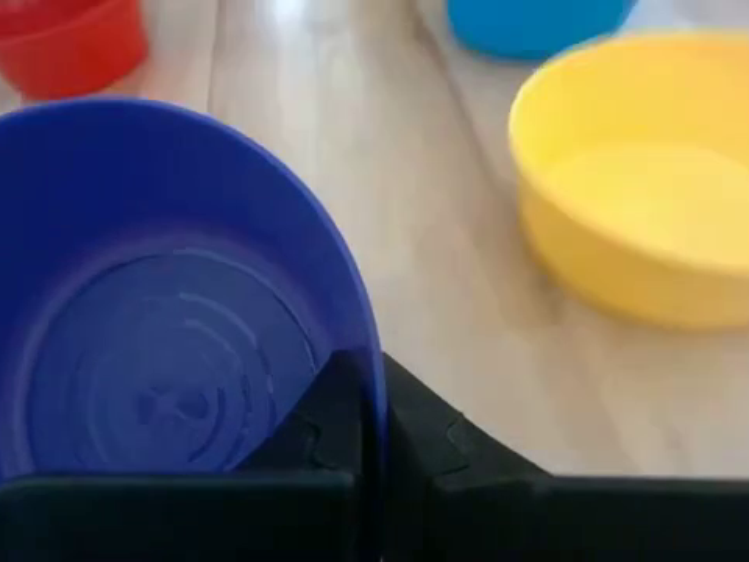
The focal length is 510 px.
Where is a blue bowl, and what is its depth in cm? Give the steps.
Position in the image: (504, 28)
Edge pixels: (453, 29), (615, 29)
Apparent size = 615 - 453 = 162 px
Real size ≈ 8.1 cm
Depth = focal length × real size / apparent size = 510 × 8.1 / 162 = 25.5 cm
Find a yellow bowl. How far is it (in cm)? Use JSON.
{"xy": [668, 122], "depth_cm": 20.4}
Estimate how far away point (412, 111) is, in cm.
27.1
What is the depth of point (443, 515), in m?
0.056
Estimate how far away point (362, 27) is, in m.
0.337
